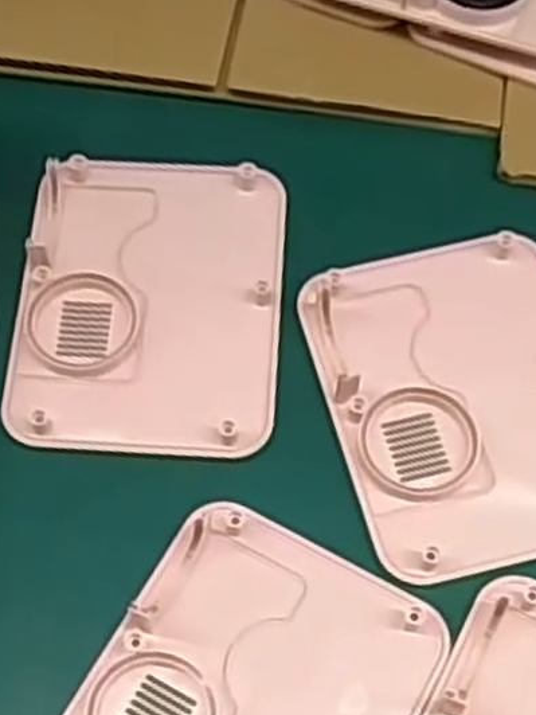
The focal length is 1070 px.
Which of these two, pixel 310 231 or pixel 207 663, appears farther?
pixel 310 231

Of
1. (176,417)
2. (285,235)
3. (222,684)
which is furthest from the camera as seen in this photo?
(285,235)

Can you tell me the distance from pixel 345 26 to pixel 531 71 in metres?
0.079

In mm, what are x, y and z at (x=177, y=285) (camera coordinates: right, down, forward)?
(-34, -27, 408)

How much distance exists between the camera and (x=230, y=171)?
432 mm

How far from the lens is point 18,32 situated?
1.461 ft

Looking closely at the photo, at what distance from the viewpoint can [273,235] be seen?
1.382ft

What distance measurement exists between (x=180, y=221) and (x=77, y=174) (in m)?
0.045

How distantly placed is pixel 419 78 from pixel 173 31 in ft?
0.341

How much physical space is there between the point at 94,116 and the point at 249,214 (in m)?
0.074

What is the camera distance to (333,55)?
0.465m

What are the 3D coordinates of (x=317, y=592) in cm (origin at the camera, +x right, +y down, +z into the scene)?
(1.7, 7.8, 35.0)

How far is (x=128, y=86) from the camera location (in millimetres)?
447

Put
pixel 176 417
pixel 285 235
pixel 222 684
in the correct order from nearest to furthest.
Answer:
pixel 222 684 < pixel 176 417 < pixel 285 235

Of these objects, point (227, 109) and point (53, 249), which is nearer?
point (53, 249)

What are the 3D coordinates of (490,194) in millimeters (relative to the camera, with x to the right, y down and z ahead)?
(87, -63, 434)

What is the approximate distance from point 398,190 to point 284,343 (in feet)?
0.275

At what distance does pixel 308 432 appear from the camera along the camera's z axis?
38.1 centimetres

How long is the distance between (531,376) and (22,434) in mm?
184

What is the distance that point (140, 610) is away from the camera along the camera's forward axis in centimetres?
33.9

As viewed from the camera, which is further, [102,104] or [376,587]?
[102,104]

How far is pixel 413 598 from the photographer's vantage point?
13.66 inches

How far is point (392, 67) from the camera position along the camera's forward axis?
1.519 feet
